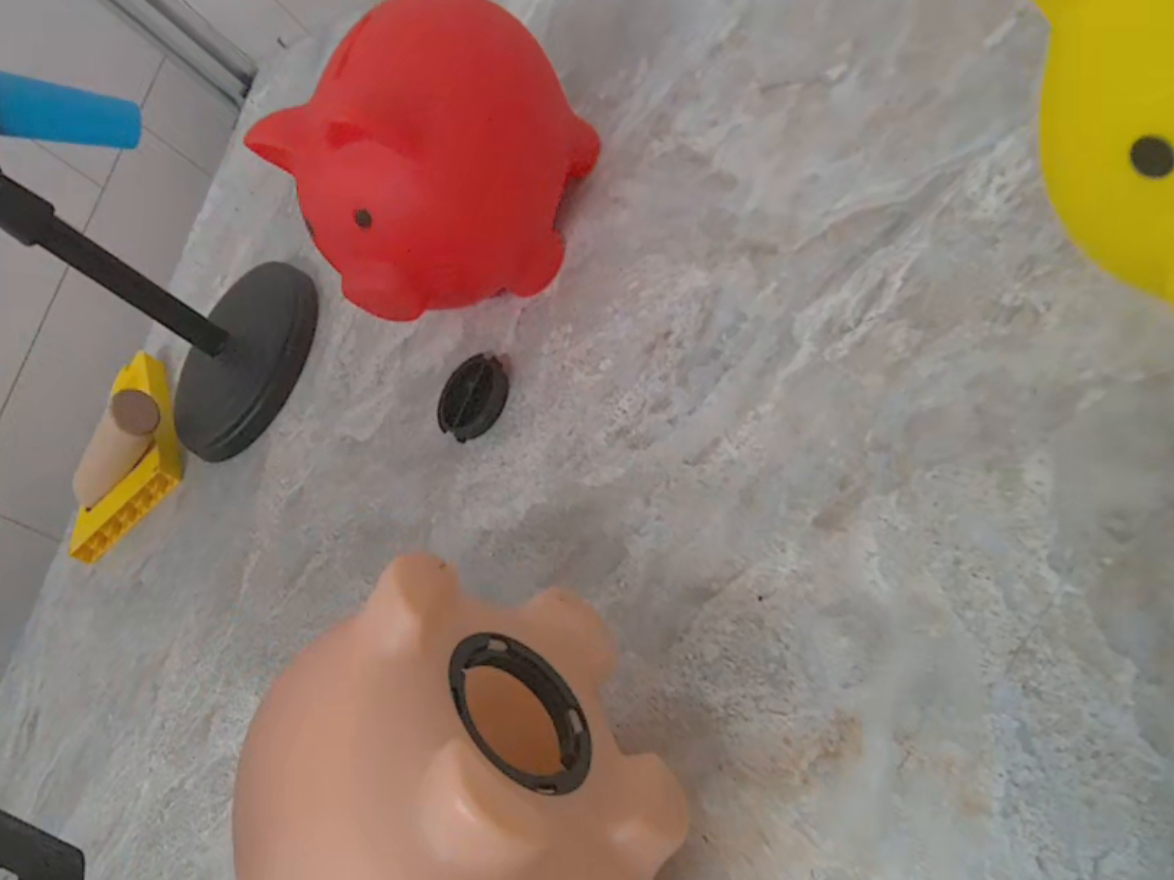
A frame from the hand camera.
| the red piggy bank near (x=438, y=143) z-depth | 35.3 cm |
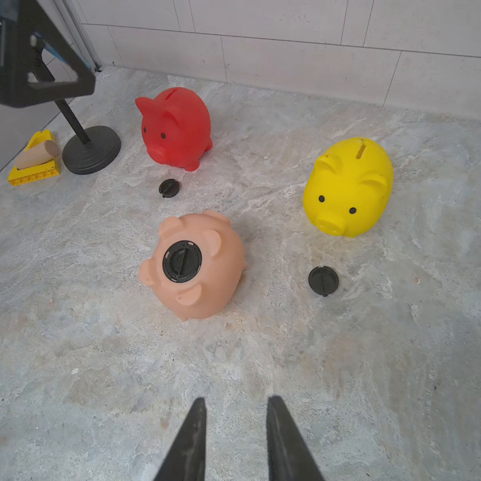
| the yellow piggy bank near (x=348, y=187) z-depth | 30.1 cm |
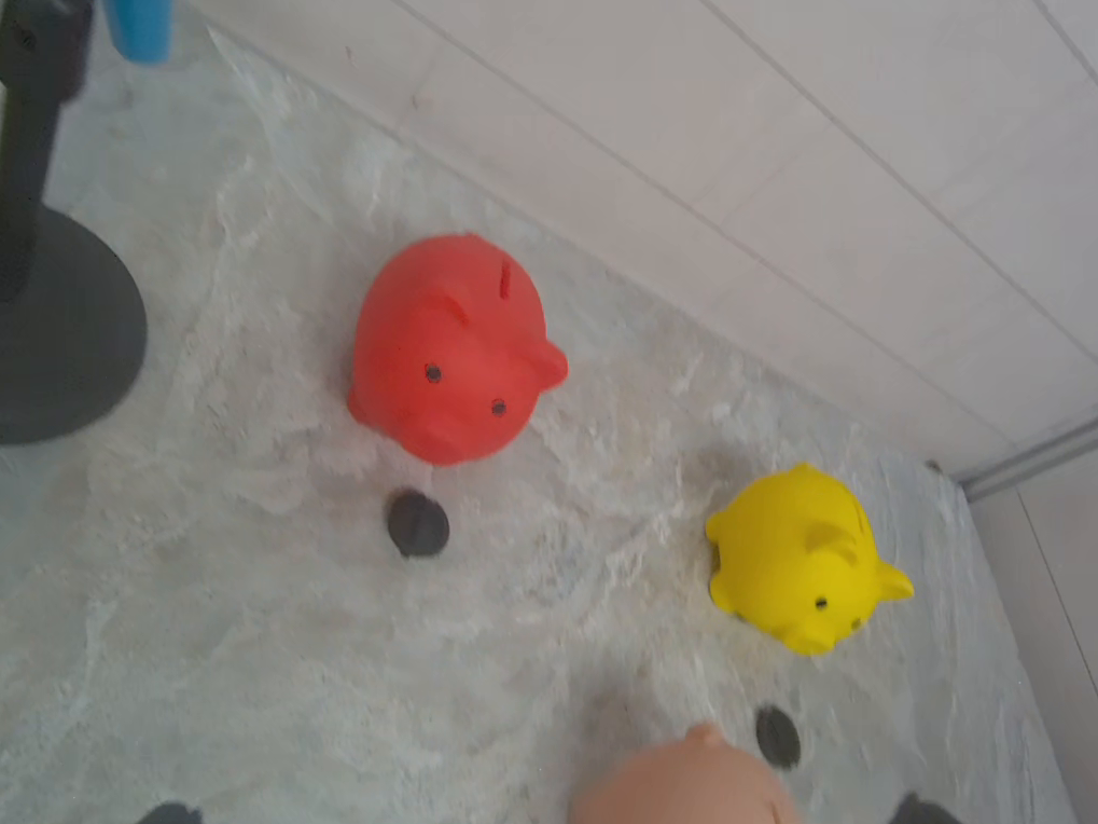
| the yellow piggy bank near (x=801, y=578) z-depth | 45.9 cm |
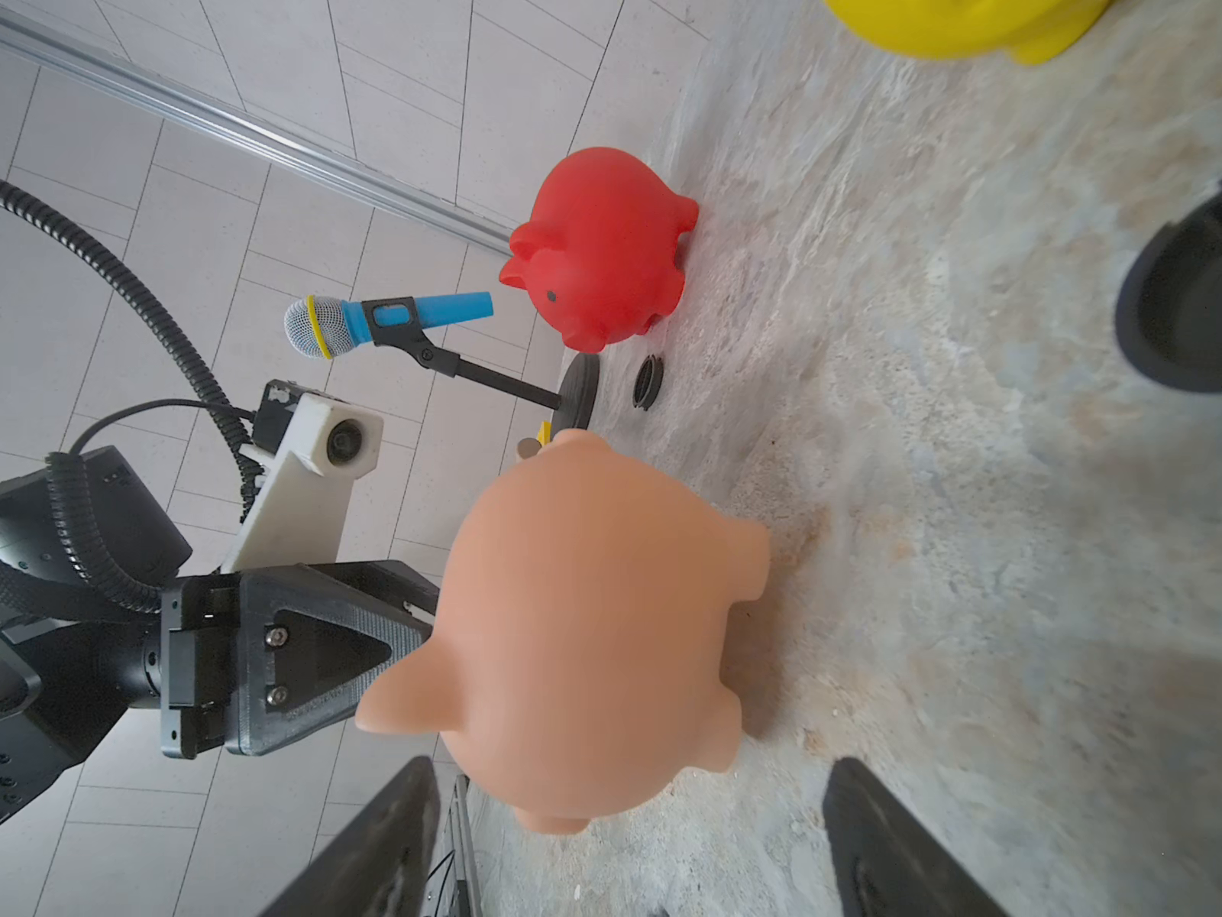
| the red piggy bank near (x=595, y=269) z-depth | 32.6 cm |
